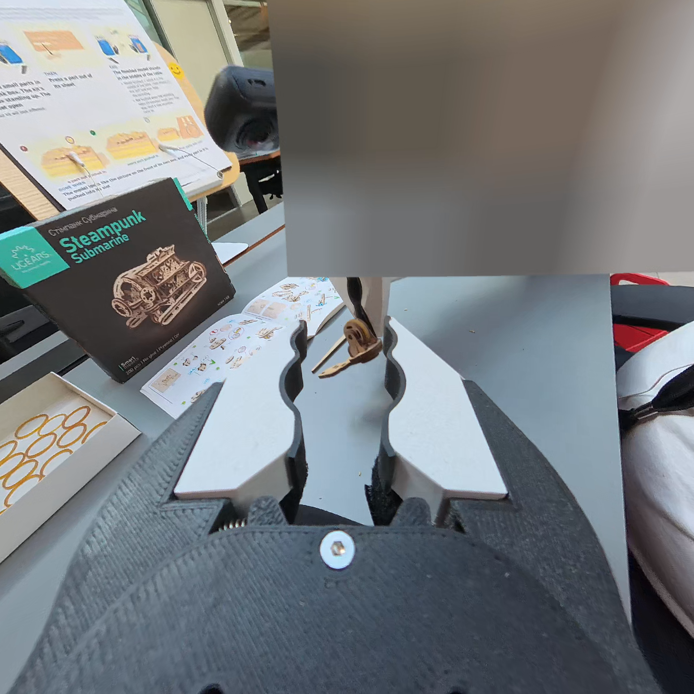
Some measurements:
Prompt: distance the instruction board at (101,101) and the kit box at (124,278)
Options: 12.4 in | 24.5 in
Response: 12.4 in

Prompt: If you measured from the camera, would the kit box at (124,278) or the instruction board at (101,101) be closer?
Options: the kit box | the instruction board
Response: the kit box

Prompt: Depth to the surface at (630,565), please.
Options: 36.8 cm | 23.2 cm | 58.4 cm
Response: 23.2 cm

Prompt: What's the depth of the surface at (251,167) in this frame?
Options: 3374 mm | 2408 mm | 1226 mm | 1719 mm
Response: 2408 mm

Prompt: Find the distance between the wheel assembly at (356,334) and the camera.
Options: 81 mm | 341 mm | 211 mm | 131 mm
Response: 211 mm

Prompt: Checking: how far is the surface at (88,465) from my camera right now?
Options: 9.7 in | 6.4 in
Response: 9.7 in

